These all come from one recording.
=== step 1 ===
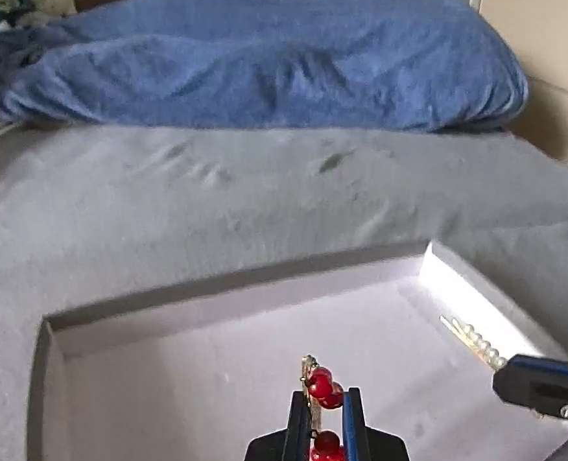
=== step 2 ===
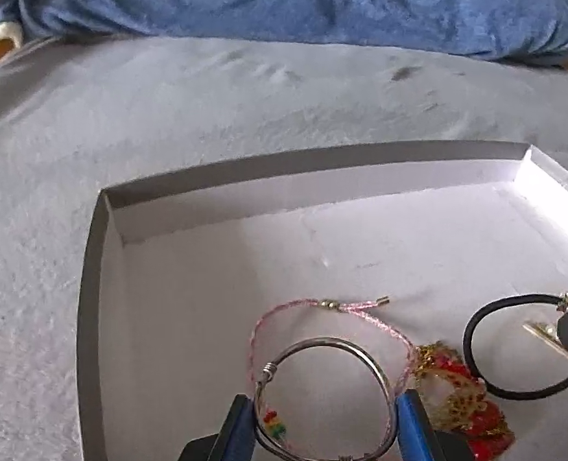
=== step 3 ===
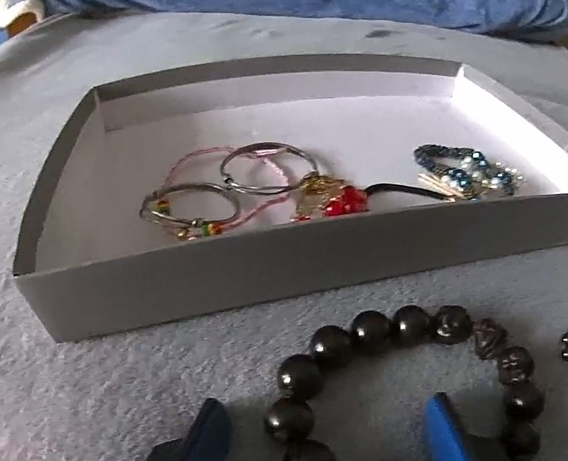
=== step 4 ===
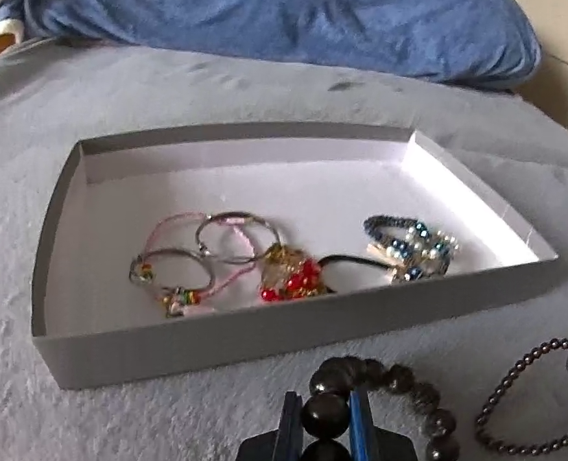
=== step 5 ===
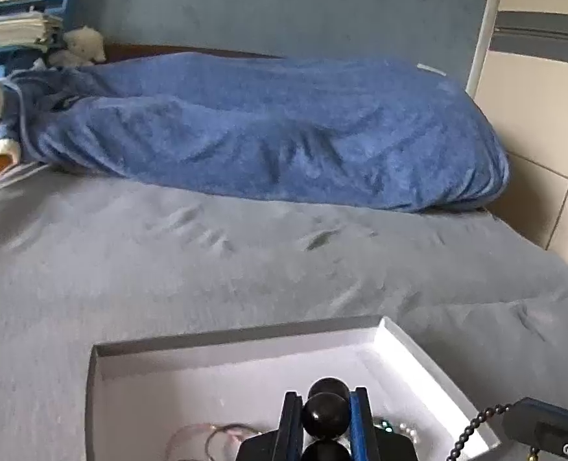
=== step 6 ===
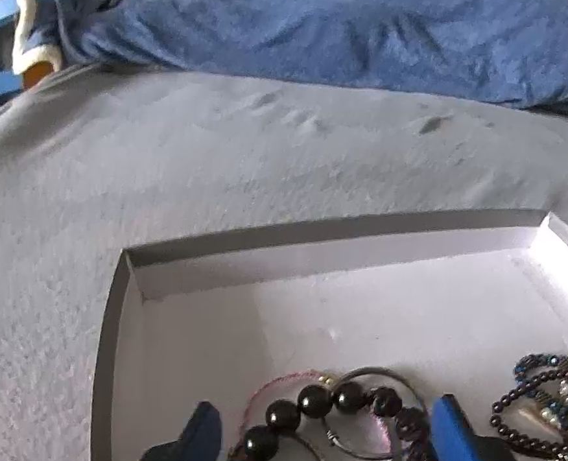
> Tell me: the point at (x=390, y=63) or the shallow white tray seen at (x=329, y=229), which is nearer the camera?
Going with the shallow white tray seen at (x=329, y=229).
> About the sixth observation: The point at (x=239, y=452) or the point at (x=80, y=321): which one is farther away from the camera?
I think the point at (x=80, y=321).
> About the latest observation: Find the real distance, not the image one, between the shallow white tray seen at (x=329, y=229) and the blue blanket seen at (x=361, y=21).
Roughly 68 cm in a straight line.
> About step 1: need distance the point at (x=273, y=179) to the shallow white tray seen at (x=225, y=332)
roughly 27 cm
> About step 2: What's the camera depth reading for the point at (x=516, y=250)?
About 21 cm from the camera.
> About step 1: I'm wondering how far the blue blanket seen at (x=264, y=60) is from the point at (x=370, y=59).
Best guess: 25 cm.
